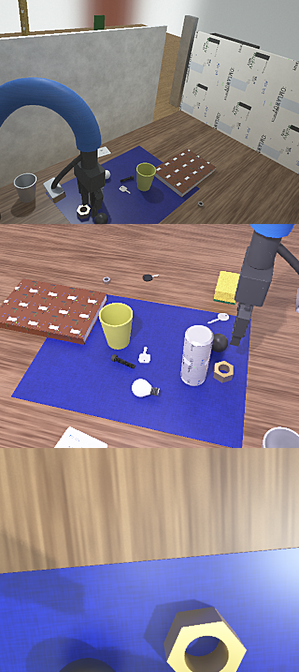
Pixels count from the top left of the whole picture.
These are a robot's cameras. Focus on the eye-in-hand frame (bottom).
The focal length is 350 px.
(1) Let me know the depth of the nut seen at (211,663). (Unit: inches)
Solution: about 8.4 in
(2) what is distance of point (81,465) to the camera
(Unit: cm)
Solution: about 18.8 cm
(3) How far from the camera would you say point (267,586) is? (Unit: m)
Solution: about 0.213 m
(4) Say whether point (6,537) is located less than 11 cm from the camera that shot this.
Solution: nope
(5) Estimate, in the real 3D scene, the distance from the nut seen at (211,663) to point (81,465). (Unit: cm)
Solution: about 13.7 cm
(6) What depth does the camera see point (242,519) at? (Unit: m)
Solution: about 0.202 m
